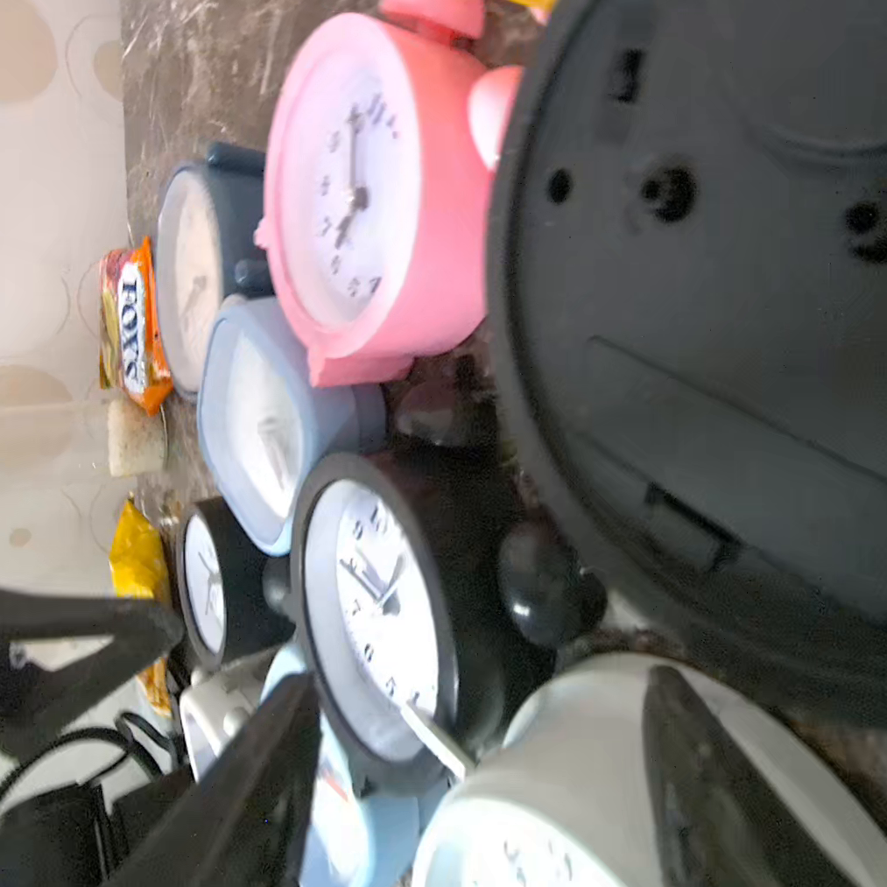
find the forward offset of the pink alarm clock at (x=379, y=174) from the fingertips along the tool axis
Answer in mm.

143 millimeters

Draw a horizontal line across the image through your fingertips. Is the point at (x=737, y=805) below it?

Yes

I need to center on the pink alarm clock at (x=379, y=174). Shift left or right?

Left

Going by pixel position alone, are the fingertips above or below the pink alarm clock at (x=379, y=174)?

Below

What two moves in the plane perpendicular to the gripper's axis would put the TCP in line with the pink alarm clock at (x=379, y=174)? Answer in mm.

35 millimeters left, 53 millimeters up

